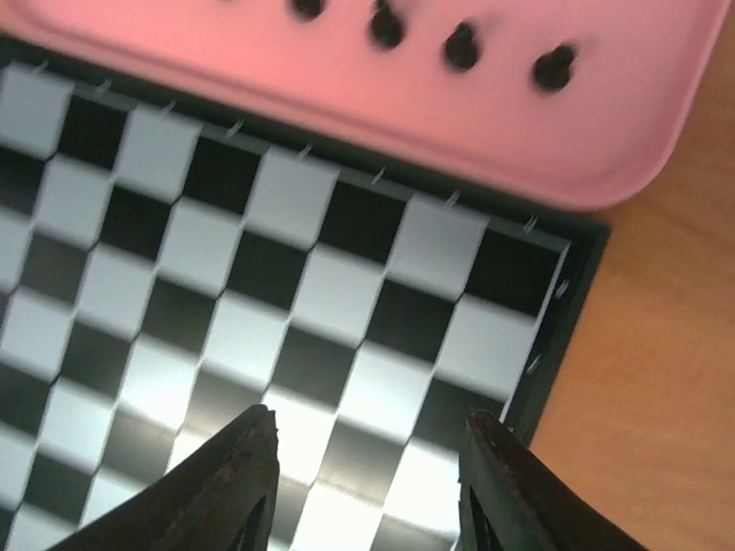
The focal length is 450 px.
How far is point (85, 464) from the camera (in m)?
0.202
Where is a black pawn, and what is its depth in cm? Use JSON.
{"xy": [461, 46], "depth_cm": 18.2}
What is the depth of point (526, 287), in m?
0.178
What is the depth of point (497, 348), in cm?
18.0
